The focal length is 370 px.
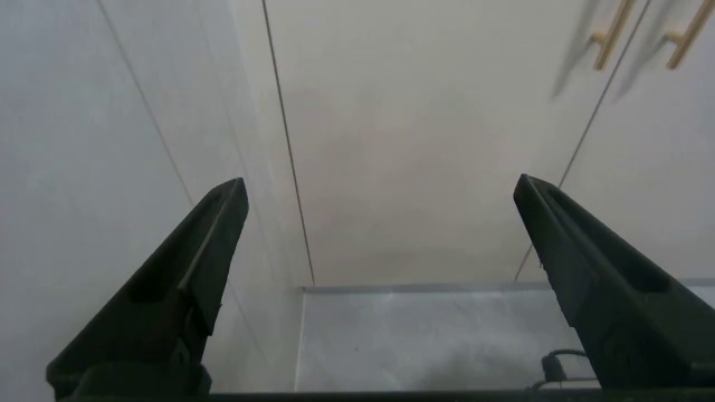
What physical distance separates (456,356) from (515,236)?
274 millimetres

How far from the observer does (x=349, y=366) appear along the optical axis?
0.697 meters

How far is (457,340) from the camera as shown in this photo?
2.427 ft

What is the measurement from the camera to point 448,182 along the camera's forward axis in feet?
1.768

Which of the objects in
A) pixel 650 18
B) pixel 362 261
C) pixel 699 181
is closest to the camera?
pixel 650 18

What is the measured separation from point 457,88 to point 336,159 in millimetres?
184

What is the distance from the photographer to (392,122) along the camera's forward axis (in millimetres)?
467

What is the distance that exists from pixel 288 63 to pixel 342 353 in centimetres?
54.5

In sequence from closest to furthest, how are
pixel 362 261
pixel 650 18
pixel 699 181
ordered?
1. pixel 650 18
2. pixel 699 181
3. pixel 362 261

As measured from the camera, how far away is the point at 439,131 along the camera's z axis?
1.559 ft

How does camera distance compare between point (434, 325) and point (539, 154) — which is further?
point (434, 325)

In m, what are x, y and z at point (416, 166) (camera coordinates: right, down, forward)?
(0.083, -0.056, 0.519)

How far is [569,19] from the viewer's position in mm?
366

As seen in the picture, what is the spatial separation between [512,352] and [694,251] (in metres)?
0.352

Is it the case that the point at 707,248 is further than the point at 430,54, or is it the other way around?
the point at 707,248

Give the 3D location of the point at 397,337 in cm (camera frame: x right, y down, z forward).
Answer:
(8.0, 26.8, 73.9)

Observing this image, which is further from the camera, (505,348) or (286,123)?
(505,348)

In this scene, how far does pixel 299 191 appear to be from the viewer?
1.823 ft

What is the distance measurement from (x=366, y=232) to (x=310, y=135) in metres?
0.211

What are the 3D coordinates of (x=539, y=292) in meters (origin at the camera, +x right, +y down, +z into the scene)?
(0.411, 0.195, 0.823)

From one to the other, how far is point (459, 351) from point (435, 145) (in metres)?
0.449

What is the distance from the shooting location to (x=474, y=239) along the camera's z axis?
63.2 centimetres

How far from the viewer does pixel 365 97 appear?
0.444 m
